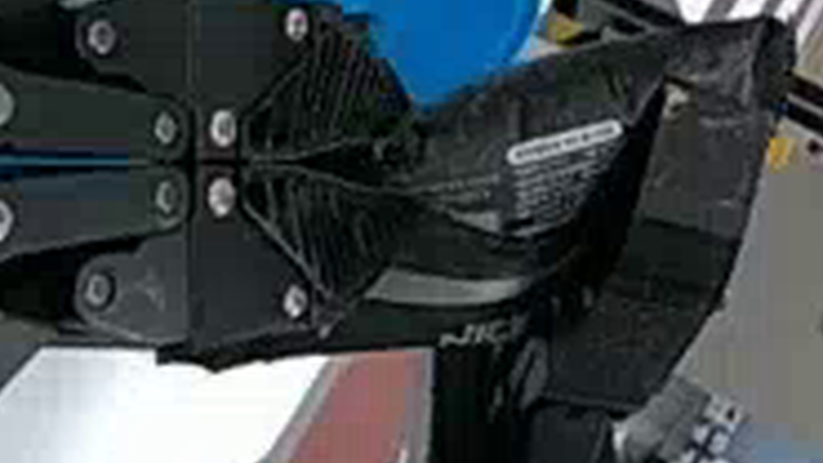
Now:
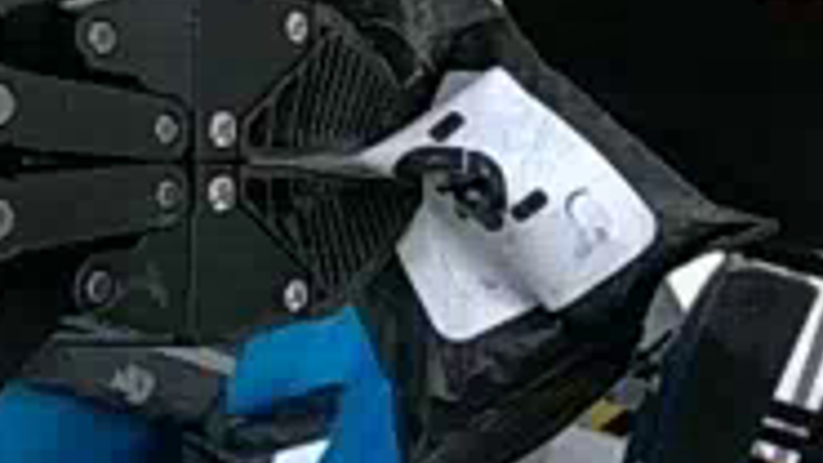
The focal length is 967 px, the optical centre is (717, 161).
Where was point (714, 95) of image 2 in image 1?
out of view
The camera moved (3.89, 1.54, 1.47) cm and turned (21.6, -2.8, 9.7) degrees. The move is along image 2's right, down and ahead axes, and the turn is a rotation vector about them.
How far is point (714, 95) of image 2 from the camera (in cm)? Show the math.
Same point in image 1: out of view, so can't triangulate
Estimated depth: about 119.1 cm
